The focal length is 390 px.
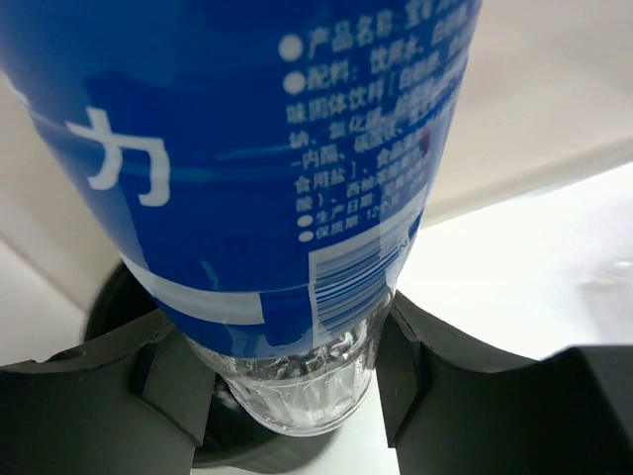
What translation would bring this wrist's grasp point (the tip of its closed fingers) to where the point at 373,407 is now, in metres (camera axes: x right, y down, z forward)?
(0.078, 0.203, 0.366)

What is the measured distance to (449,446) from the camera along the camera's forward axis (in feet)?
0.23

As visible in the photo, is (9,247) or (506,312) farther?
(506,312)

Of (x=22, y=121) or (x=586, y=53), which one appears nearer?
(x=22, y=121)

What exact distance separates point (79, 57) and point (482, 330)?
603 millimetres

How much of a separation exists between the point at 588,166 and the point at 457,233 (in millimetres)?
294

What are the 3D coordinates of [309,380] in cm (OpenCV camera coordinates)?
(-0.3, 3.4, 9.7)

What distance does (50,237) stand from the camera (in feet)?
1.48

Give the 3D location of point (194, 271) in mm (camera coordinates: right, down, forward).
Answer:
(-20, 5, 63)

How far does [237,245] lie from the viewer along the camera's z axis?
59mm

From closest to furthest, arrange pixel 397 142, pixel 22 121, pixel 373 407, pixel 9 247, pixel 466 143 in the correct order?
pixel 397 142, pixel 22 121, pixel 9 247, pixel 373 407, pixel 466 143

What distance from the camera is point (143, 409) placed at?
71 millimetres

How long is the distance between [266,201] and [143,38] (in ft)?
0.08

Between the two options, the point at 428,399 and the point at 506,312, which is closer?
the point at 428,399

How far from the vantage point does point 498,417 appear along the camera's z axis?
0.06 metres

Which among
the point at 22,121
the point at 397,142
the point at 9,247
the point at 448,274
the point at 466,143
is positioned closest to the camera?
the point at 397,142

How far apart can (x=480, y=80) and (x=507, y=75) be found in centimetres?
4.3

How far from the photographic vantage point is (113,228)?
0.06 meters

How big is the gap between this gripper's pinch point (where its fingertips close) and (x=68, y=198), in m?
0.39

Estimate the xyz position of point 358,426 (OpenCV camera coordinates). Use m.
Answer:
(0.052, 0.239, 0.504)

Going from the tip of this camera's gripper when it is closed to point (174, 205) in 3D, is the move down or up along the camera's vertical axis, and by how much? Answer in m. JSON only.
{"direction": "up", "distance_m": 0.022}

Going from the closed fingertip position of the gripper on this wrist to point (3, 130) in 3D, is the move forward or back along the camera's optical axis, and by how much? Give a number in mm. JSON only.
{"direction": "forward", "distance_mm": 204}

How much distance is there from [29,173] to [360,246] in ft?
1.47

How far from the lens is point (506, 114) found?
555mm

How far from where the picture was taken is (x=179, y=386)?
8.9cm

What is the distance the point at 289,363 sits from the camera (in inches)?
3.42

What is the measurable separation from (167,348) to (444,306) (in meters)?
0.56
